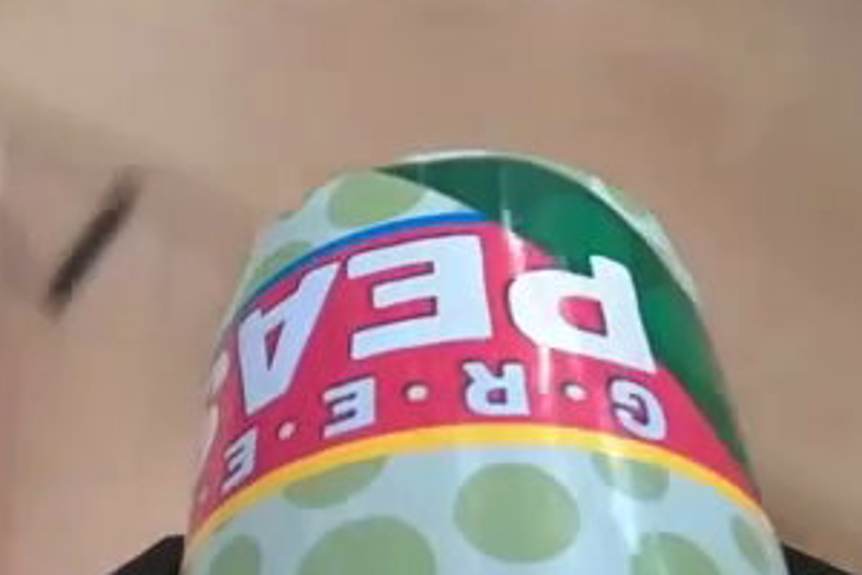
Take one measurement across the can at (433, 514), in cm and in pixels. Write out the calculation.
True size ~ 5.4 cm
Opposite edges: (191, 514), (765, 514)
Size in the image = 765 - 191 = 574 px
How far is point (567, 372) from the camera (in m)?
0.084
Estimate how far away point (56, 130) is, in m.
0.205
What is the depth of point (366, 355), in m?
0.088
